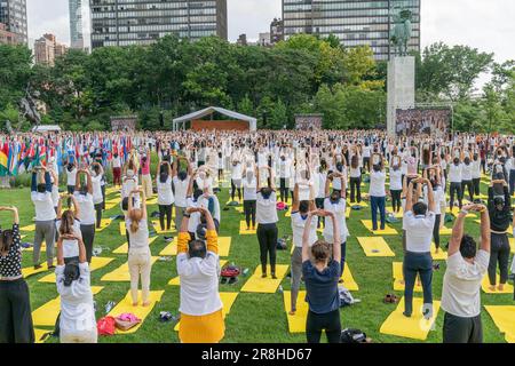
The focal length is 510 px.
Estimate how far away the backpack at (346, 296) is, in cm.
769.7
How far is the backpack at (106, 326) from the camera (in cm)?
690.4
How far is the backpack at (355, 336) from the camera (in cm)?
643.4
